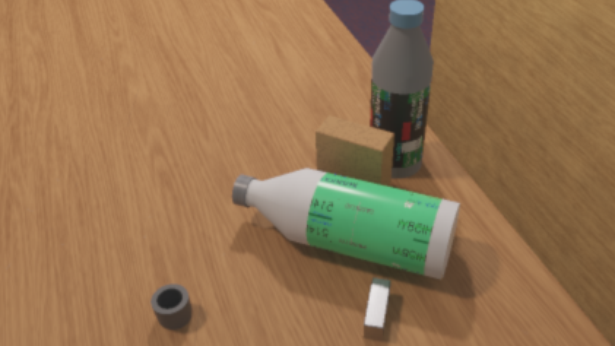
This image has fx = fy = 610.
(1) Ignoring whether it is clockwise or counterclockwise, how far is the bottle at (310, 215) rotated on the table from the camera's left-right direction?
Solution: About 21 deg.
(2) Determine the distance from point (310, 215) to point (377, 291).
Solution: About 8.8 centimeters.
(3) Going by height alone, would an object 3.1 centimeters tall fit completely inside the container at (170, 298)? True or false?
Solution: False.
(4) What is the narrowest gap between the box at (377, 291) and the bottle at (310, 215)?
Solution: About 1.5 centimeters.
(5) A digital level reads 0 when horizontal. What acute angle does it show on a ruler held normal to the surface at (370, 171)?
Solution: About 0 deg.
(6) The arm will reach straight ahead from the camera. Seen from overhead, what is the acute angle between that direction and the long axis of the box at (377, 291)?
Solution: About 15 deg.
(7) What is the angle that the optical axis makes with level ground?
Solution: About 41 deg.
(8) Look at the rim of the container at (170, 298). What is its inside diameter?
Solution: About 2.2 centimeters.
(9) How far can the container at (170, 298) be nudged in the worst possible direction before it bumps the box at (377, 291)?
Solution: About 14.7 centimeters.
